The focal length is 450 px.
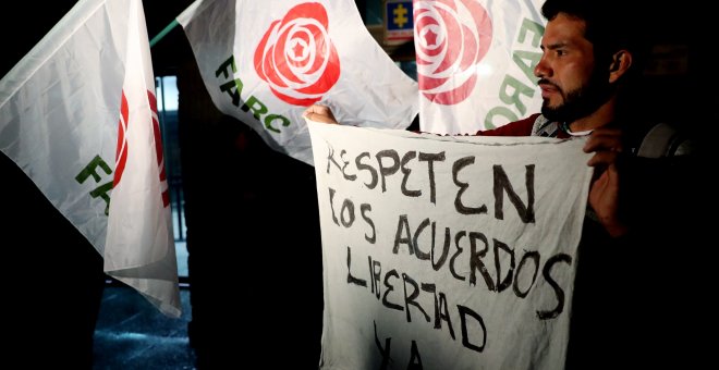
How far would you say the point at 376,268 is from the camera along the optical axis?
217 cm

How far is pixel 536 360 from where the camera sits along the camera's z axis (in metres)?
1.70

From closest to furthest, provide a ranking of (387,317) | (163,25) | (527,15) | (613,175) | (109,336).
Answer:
(613,175)
(387,317)
(527,15)
(163,25)
(109,336)

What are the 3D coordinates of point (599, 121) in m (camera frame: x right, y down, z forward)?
(1.10, -0.29, 2.07)

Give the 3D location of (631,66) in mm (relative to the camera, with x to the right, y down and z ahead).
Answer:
(1224, -532, 2041)

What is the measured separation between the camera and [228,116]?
4355mm

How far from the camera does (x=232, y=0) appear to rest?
117 inches

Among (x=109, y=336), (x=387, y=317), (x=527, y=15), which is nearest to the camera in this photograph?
(x=387, y=317)

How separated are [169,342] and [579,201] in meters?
4.98

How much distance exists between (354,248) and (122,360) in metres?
3.84

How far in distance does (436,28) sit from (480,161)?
49.8 inches

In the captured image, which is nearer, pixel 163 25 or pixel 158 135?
pixel 158 135

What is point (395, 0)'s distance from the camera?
12.3 ft

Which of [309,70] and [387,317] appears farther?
[309,70]

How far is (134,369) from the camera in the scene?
181 inches

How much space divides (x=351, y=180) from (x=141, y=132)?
1.24m

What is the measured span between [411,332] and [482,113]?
1.38 meters

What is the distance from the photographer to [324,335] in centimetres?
241

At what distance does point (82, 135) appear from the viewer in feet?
8.93

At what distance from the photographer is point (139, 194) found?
2.51m

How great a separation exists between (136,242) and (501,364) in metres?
1.96

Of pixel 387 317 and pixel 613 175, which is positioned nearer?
pixel 613 175

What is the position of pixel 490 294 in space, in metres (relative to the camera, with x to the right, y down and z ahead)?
(0.53, 0.44, 1.83)
